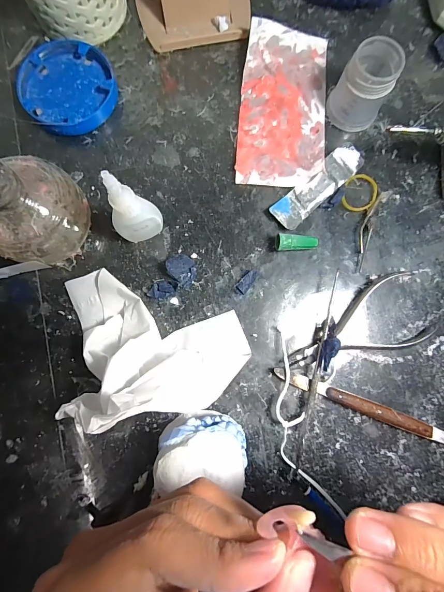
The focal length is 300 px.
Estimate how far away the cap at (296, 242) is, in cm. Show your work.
Endpoints: (275, 242), (318, 242)
True span ≈ 3.5 cm
Span in the image = 318 - 275 = 43 px
Distance from the camera = focal length * true span / span in the image = 300 * 3.5 / 43 = 24.4 cm
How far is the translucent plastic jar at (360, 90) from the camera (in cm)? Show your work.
Endpoints: (392, 39), (338, 128)
True span ≈ 8.5 cm
Span in the image = sqrt((392 - 338)^2 + (128 - 39)^2) = 104 px
Distance from the camera = focal length * true span / span in the image = 300 * 8.5 / 104 = 24.5 cm
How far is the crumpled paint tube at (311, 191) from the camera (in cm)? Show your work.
Endpoints: (278, 222), (356, 150)
True span ≈ 9.0 cm
Span in the image = sqrt((356 - 278)^2 + (222 - 150)^2) = 106 px
Distance from the camera = focal length * true span / span in the image = 300 * 9.0 / 106 = 25.5 cm
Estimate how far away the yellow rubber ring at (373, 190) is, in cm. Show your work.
Endpoints: (359, 174), (359, 212)
True span ≈ 3.3 cm
Span in the image = 212 - 174 = 38 px
Distance from the camera = focal length * true span / span in the image = 300 * 3.3 / 38 = 26.1 cm
